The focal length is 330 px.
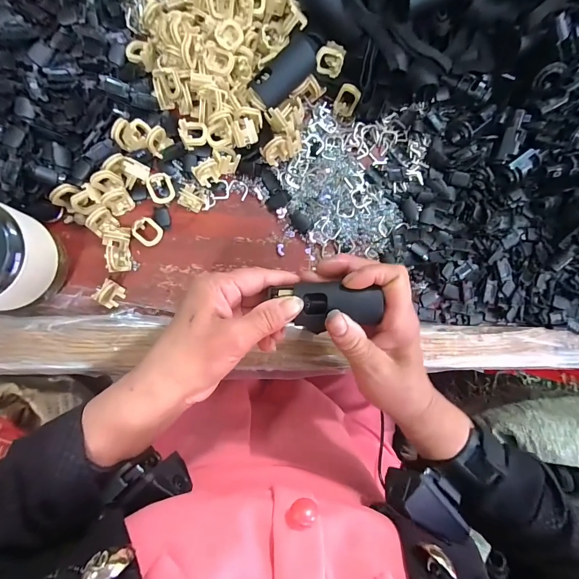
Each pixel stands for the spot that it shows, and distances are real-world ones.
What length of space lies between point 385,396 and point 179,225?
231 millimetres

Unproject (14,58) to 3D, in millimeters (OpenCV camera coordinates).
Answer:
(-217, -183, 259)

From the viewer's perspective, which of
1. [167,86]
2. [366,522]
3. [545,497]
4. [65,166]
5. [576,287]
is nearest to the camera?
[366,522]

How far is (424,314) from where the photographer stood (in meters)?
0.34

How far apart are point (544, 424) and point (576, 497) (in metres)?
0.13

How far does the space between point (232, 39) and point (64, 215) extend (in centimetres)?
21.8

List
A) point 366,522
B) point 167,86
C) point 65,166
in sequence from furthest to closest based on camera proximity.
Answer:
point 167,86
point 65,166
point 366,522

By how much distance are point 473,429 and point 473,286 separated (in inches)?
5.91

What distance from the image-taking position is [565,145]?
0.31 metres

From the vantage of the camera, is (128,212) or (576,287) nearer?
(128,212)

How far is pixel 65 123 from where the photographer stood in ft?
0.88

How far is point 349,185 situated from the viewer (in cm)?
32.4

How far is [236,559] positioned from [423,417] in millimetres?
152

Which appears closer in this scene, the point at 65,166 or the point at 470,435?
the point at 470,435

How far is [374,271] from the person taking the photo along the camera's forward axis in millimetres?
218

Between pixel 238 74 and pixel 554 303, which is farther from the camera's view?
pixel 554 303

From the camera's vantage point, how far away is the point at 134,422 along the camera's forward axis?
190 millimetres

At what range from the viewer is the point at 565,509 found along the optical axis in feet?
0.77

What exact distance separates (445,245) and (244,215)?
8.18 inches

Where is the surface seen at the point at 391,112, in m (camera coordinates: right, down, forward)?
(0.106, -0.183, 0.339)

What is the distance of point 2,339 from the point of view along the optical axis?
0.869ft

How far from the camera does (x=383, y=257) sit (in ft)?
1.10

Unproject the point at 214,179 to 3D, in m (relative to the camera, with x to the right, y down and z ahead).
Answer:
(-0.070, -0.104, 0.309)
